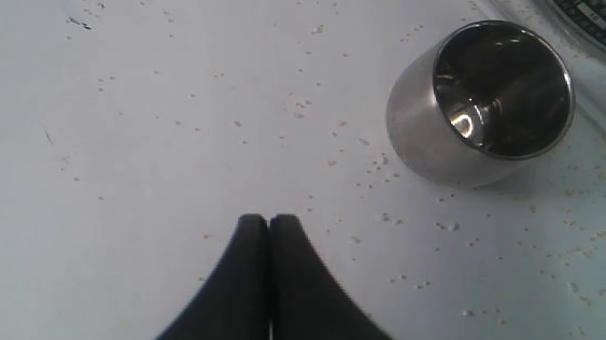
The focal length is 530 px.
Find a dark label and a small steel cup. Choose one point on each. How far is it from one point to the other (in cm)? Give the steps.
Dark label: pixel (576, 1), depth ≈ 30.0 cm
Small steel cup: pixel (482, 103), depth ≈ 29.7 cm
Difference in the image plane ≈ 7.8 cm
Depth difference = 30.0 - 29.7 = 0.3 cm
Distance = √(difference in the image plane² + depth difference²) = √(7.8² + 0.3²) = 7.8 cm
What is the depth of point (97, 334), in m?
0.26
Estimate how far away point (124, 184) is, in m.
0.29
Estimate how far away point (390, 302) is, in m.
0.28
